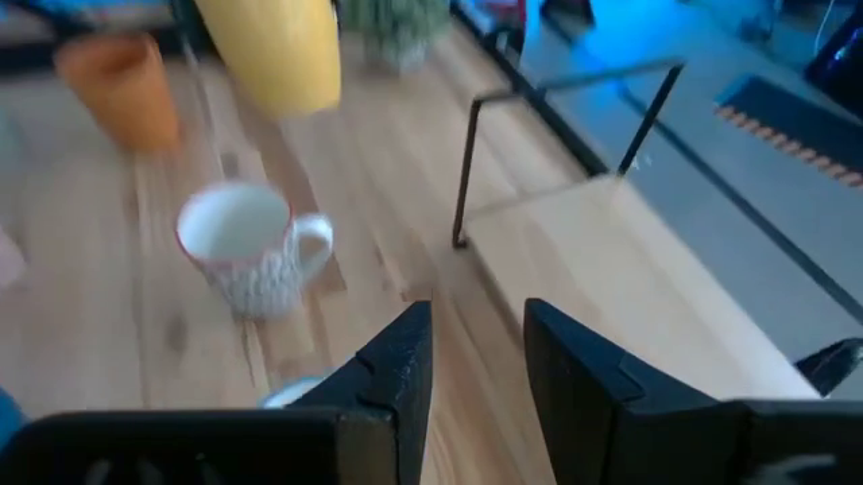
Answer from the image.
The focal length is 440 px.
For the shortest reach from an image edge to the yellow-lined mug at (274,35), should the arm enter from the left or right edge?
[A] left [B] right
A
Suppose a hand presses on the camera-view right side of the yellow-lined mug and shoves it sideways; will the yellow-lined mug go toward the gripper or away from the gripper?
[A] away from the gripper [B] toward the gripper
A
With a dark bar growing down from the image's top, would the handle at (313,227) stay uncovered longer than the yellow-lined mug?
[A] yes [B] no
A
